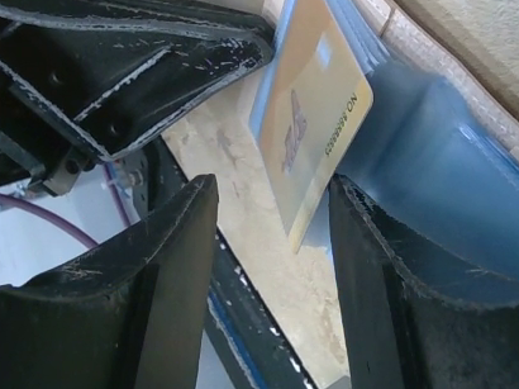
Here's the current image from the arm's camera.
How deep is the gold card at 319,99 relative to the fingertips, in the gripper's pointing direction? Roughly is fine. 2 centimeters.
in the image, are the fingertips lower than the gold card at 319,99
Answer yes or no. Yes.
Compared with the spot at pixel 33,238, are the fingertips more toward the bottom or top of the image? Top.
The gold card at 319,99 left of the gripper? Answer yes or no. No.
